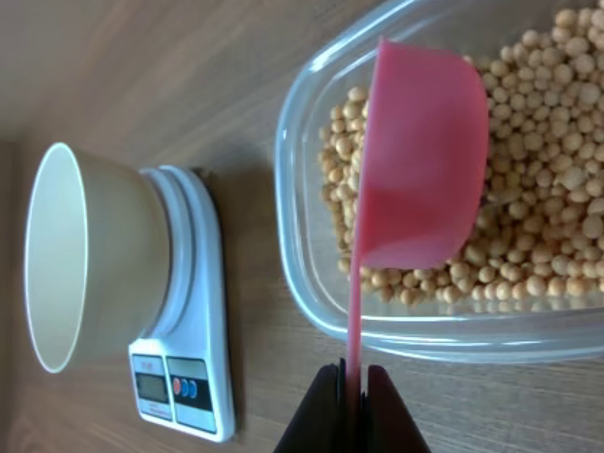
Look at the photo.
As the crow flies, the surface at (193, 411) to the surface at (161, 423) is 6.6 centimeters.
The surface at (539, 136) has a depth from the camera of 14.9 centimeters.
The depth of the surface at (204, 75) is 41.5 centimeters.
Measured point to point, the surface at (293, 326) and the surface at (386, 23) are 20.4 centimeters apart.
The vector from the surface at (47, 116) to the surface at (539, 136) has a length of 88.1 centimeters.
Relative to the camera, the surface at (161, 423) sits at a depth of 42.3 centimeters.
